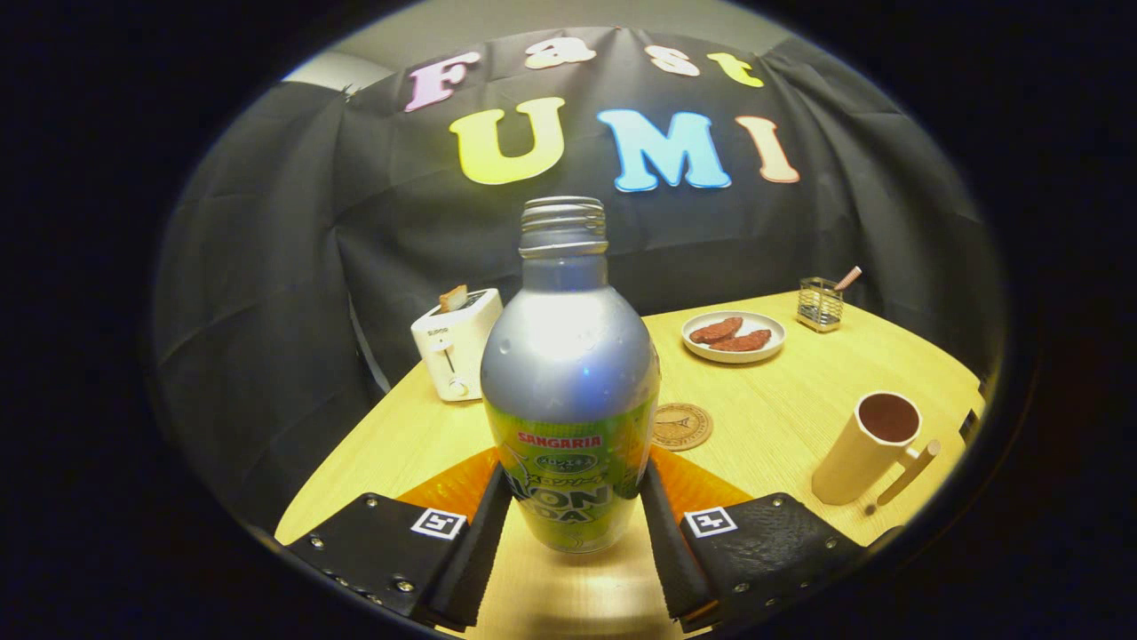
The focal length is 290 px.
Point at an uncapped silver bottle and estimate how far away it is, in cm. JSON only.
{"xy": [569, 373], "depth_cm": 7.8}
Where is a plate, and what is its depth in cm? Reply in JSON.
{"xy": [733, 337], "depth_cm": 49.4}
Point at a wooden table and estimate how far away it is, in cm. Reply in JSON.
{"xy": [781, 418], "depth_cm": 28.1}
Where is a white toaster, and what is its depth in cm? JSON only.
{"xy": [457, 353], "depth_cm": 39.9}
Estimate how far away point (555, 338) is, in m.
0.081
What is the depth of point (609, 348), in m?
0.082
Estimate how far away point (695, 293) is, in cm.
73.2
